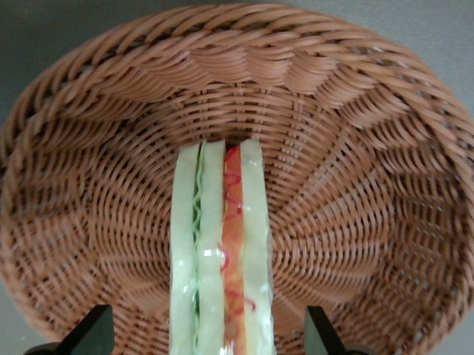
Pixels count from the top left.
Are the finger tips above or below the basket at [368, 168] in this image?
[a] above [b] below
[b]
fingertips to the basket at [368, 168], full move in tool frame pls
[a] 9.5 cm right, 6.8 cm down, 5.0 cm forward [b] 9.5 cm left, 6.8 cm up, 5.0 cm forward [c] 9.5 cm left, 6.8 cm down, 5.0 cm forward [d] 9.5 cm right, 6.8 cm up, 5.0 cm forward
[d]
